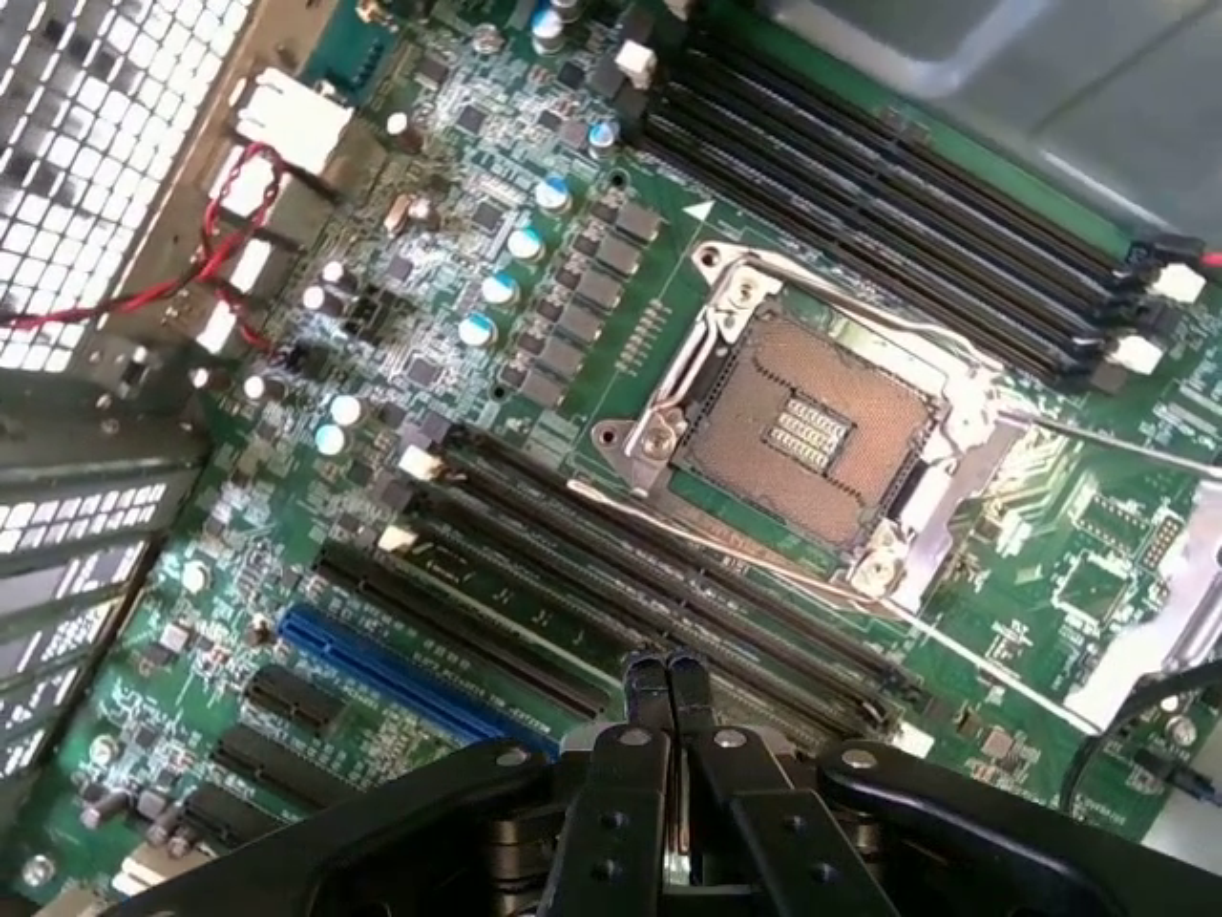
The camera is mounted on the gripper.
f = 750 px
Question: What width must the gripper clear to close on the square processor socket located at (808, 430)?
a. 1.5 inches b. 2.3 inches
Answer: b.

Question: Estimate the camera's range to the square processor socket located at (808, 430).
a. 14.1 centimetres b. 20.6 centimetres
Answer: b.

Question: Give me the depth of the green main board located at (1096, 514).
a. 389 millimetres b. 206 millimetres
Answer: b.

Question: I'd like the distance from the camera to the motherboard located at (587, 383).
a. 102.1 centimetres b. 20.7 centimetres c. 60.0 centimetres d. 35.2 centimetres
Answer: b.

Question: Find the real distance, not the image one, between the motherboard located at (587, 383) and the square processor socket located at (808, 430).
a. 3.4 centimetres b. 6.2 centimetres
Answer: b.

